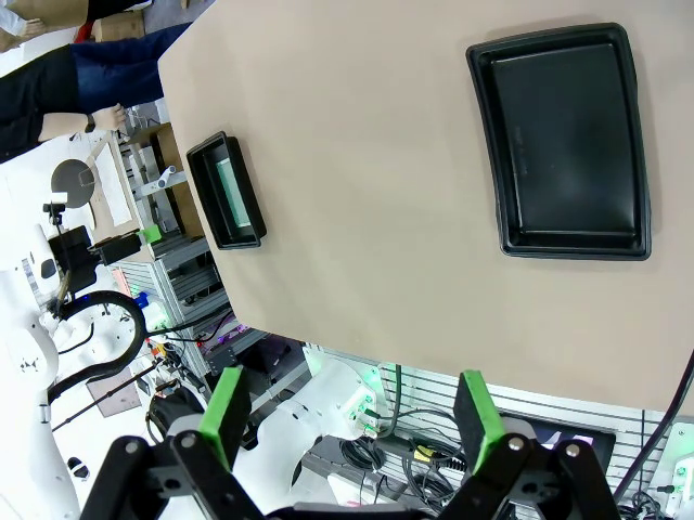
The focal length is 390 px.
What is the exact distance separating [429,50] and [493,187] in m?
0.148

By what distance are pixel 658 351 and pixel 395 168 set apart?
34.4cm

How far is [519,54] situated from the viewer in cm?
27.2

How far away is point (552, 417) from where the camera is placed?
562 millimetres

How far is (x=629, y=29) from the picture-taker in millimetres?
202

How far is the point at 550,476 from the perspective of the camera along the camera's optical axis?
0.276 ft

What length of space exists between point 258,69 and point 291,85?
6.9 cm

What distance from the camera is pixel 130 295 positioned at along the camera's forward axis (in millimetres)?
2021

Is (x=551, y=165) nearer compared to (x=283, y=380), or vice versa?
(x=551, y=165)

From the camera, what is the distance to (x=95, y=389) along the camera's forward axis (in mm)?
2175

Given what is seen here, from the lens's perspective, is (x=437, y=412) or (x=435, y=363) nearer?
(x=435, y=363)

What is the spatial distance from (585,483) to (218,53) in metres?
0.644

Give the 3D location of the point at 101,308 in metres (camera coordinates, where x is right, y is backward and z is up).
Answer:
(-1.574, -2.140, -0.242)

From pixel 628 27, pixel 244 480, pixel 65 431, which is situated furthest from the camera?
pixel 65 431

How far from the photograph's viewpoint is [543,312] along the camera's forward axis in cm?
36.6

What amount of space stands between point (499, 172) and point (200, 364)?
68.18 inches

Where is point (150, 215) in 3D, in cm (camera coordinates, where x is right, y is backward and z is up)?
(-119.6, -214.2, 33.9)

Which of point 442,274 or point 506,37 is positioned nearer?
point 506,37

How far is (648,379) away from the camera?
303mm

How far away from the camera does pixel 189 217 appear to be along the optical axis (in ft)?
6.142

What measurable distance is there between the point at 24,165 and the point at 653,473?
3.705 m

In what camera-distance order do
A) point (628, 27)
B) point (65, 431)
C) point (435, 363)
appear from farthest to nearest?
point (65, 431), point (435, 363), point (628, 27)

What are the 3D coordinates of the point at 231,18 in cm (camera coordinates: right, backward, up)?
(-16.9, -46.7, 37.0)
